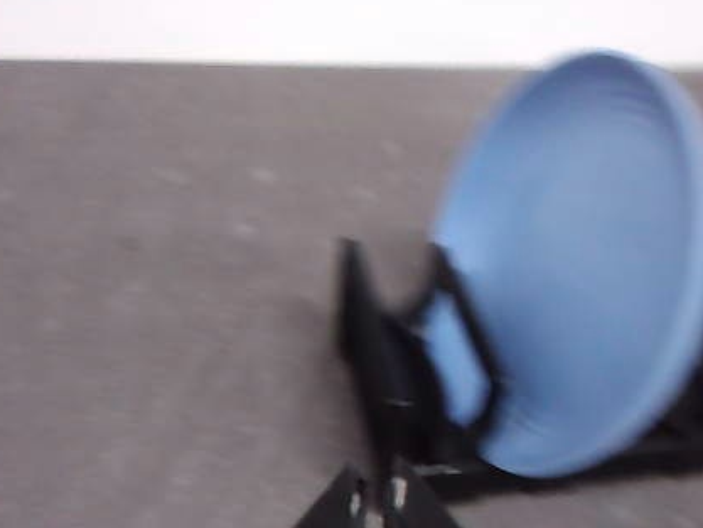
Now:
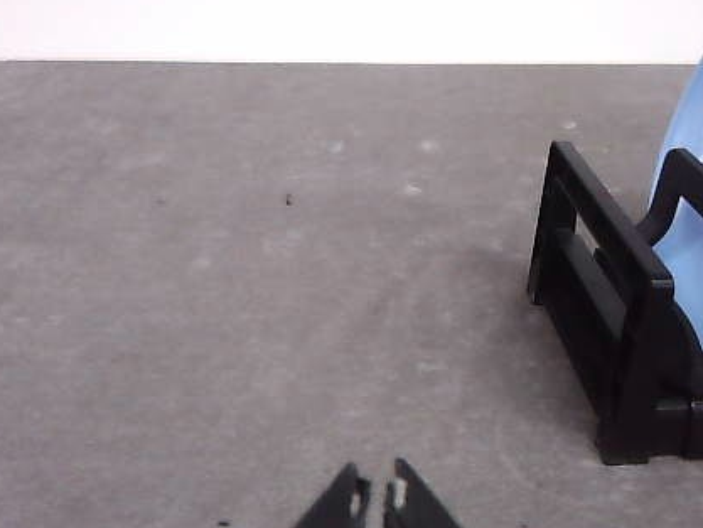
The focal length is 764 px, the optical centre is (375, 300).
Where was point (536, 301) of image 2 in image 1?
[342, 355]
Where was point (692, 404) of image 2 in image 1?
[440, 468]
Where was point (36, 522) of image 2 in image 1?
out of view
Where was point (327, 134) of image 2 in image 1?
[170, 160]
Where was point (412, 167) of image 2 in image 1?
[247, 203]
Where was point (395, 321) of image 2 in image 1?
[223, 381]
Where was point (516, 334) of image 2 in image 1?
[323, 391]
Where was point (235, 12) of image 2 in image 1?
[74, 14]
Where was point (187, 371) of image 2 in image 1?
[41, 445]
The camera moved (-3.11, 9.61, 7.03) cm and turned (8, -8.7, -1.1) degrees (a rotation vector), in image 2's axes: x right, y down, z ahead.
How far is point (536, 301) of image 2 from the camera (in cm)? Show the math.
In image 1: (342, 355)
Lens distortion: small
Corrected for the turn = (342, 355) rotated by (-8, 8.7, 1.1) degrees = (457, 465)
Parallax in y = 465 − 301 = 164 px
Pixels from centre = 465 − 300 = 165 px
Depth = (focal length × move down − pixels from centre × move ahead) ÷ parallax = (764 × 9.61 − 165 × 7.03) ÷ 164 = (7342.04 − 1159.95) ÷ 164 = 6182.09 ÷ 164 = 37.7 cm
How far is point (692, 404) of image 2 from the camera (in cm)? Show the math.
In image 1: (440, 468)
Lens distortion: small
Corrected for the turn = (440, 468) rotated by (-8, 8.7, 1.1) degrees = (560, 593)
Parallax in y = 593 − 404 = 189 px
Pixels from centre = 593 − 300 = 293 px
Depth = (focal length × move down − pixels from centre × move ahead) ÷ parallax = (764 × 9.61 − 293 × 7.03) ÷ 189 = (7342.04 − 2059.79) ÷ 189 = 5282.25 ÷ 189 = 27.9 cm
